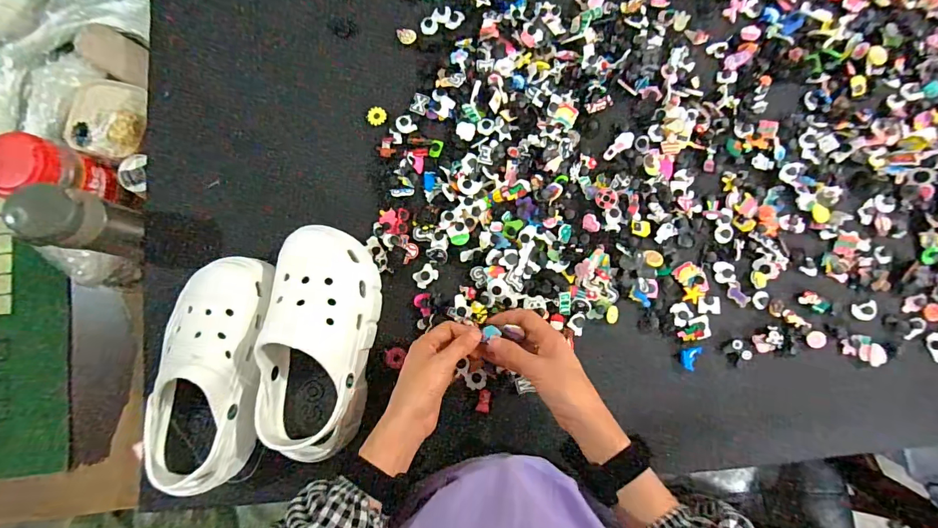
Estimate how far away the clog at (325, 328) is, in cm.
46.2
